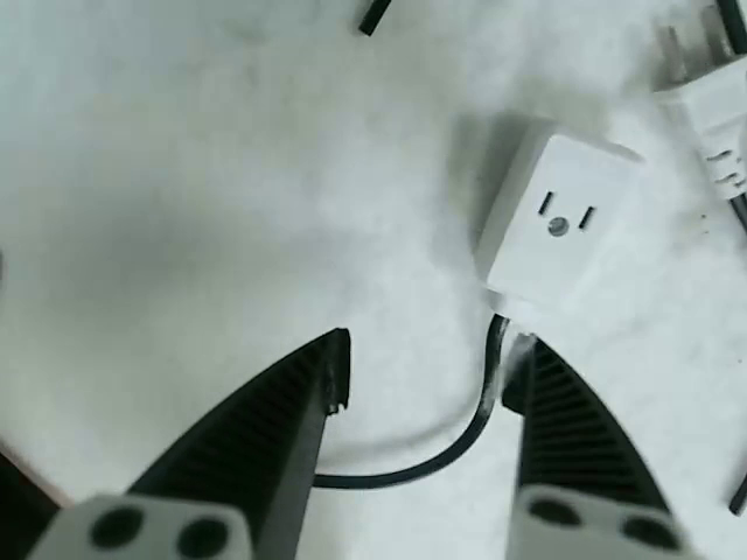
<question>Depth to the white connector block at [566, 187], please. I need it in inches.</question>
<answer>Approximately 5.8 inches.</answer>
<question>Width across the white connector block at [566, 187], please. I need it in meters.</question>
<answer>Approximately 0.032 meters.</answer>
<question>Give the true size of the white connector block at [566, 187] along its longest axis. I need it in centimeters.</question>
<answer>Approximately 6.1 centimeters.</answer>
